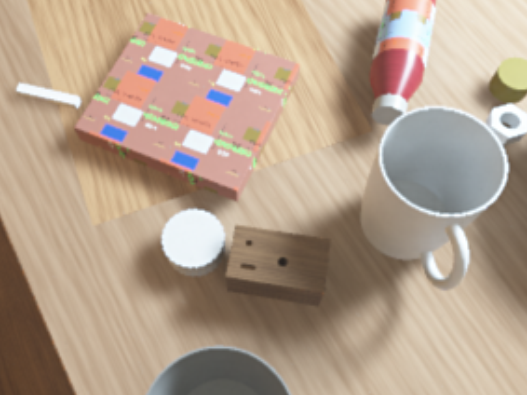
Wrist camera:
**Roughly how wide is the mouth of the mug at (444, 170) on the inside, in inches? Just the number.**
3

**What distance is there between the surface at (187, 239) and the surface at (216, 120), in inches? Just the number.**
5

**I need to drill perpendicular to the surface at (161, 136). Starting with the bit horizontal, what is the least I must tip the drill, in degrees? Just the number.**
90

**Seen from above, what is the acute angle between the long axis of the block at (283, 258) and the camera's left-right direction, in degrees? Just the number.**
9

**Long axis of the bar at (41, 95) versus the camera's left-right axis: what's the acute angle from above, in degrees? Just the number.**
15

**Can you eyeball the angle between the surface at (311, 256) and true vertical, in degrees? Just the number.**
90

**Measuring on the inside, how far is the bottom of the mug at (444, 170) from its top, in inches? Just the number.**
4

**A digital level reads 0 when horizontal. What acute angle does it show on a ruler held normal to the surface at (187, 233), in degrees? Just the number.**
90

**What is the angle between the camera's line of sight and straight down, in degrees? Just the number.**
26

